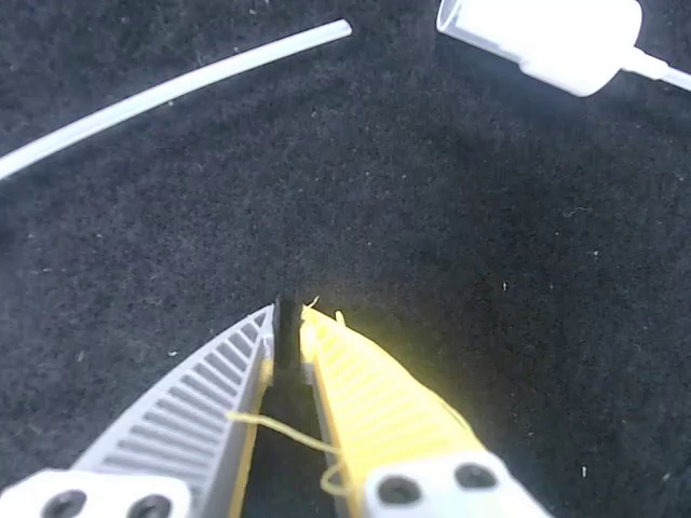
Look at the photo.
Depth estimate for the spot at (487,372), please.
13.6 centimeters

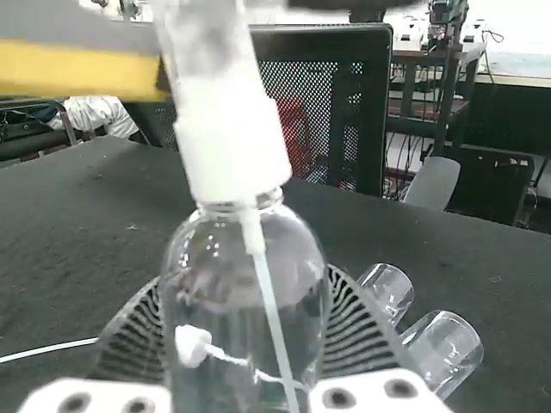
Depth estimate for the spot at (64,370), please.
26.3 centimeters

